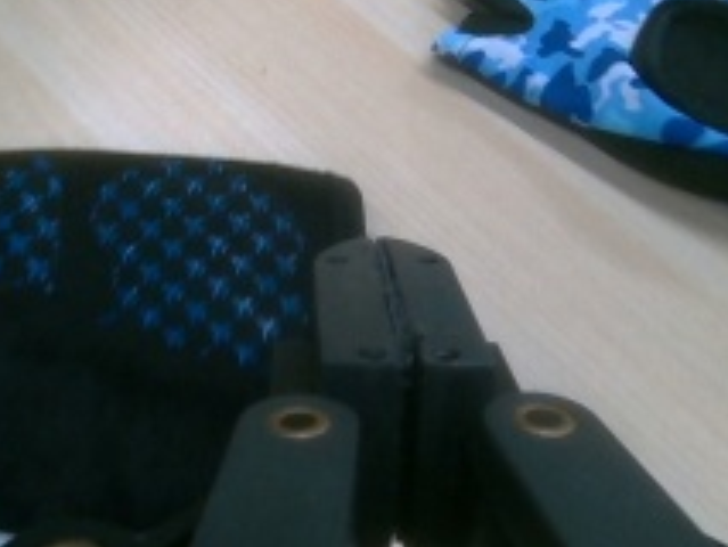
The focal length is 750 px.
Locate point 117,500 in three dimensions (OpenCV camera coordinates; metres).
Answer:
(-0.042, 0.039, 0.125)

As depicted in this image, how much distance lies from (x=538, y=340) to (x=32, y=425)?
104mm

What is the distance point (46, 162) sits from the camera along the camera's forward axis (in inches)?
6.12

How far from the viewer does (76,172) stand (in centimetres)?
15.5

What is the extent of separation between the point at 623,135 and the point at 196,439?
0.403 feet

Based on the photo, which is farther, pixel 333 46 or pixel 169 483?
pixel 333 46

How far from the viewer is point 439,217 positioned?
17.7 centimetres

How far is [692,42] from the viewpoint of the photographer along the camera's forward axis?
0.204 m

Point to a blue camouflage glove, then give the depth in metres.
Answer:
(692, 46), 0.204 metres

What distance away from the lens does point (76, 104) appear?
0.585ft

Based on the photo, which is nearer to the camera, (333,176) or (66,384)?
(66,384)

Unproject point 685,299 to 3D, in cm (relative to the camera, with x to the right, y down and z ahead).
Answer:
(7.3, 0.6, 17.6)

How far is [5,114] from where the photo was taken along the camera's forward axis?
174 millimetres

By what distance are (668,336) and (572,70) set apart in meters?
0.070

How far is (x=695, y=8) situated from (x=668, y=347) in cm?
10.2

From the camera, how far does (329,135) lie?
0.185 m

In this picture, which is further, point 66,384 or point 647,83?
point 647,83

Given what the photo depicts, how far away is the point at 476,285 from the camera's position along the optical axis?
6.67 inches
